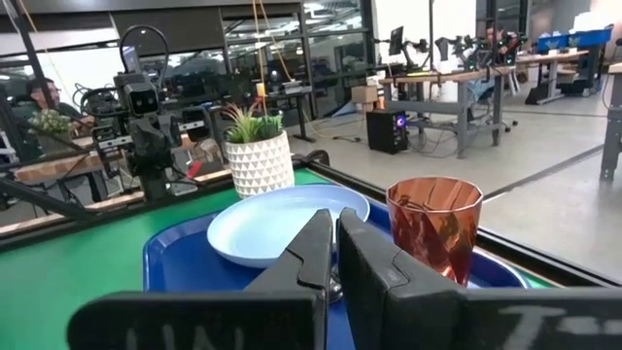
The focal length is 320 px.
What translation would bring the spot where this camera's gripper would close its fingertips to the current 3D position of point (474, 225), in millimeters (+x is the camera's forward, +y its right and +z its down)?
(174, 138, 27)

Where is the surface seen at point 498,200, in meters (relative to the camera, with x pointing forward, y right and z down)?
(2.396, 1.432, 0.201)

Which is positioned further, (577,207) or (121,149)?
(577,207)

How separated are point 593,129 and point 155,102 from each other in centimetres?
475.5

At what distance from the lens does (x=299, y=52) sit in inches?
208.37

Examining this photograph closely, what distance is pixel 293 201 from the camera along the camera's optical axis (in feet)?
2.002

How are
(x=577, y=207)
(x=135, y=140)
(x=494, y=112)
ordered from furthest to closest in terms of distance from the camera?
(x=494, y=112) → (x=577, y=207) → (x=135, y=140)

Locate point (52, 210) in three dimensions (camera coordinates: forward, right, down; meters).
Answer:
(0.632, -0.518, 0.073)

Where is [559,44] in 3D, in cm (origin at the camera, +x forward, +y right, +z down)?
(510.2, 405.9, -211.6)

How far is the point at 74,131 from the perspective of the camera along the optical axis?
1868mm

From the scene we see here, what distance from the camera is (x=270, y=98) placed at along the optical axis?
498.8 cm

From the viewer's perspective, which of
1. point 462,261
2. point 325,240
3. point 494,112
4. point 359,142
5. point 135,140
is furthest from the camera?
point 359,142

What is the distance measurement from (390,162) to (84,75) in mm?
4543

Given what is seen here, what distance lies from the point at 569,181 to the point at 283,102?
402.0cm

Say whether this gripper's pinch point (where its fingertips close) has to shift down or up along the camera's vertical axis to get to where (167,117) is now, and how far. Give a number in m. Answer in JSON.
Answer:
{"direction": "up", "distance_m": 0.118}

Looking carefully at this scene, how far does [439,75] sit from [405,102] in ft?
2.118

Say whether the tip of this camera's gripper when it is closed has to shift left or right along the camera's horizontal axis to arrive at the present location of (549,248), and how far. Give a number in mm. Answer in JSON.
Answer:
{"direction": "right", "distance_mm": 1346}

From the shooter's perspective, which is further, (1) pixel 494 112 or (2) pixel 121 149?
(1) pixel 494 112

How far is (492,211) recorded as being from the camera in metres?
2.253

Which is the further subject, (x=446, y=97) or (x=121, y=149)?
(x=446, y=97)

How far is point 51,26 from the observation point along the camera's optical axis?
14.620 feet

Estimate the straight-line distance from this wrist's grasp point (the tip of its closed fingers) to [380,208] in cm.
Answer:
40.4

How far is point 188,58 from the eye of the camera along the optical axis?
479.6 cm

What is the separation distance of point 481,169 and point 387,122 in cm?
122.6

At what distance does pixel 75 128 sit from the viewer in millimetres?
1873

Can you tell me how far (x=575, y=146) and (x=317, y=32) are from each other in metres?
3.984

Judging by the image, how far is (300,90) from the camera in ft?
16.633
